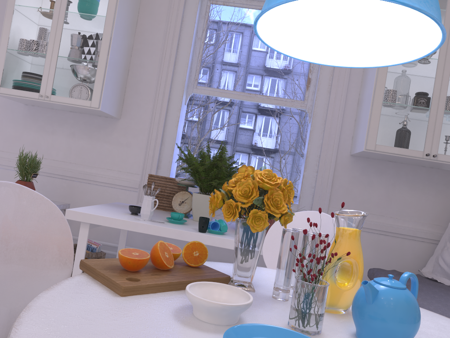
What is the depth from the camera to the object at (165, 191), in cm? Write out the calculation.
Edges: (148, 188), (186, 188)
Real size across the line of sight ≈ 26.8 cm
Size in pixels = 186 - 148 = 38 px
Focal length ≈ 390 px
Distance = focal length · real size / size in pixels = 390 · 26.8 / 38 = 275.1 cm
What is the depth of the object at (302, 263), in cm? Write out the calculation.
Edges: (295, 228), (284, 300)
Real size across the line of sight ≈ 19.9 cm
Size in pixels = √((295 - 284)² + (300 - 228)²) = 73 px
Distance = focal length · real size / size in pixels = 390 · 19.9 / 73 = 106.3 cm
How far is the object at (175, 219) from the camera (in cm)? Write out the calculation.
Edges: (166, 218), (187, 221)
Real size across the line of sight ≈ 11.9 cm
Size in pixels = √((187 - 166)² + (221 - 218)²) = 21 px
Distance = focal length · real size / size in pixels = 390 · 11.9 / 21 = 221.0 cm
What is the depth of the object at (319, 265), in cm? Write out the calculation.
Edges: (328, 234), (292, 328)
Real size across the line of sight ≈ 21.9 cm
Size in pixels = √((328 - 292)² + (328 - 234)²) = 101 px
Distance = focal length · real size / size in pixels = 390 · 21.9 / 101 = 84.6 cm
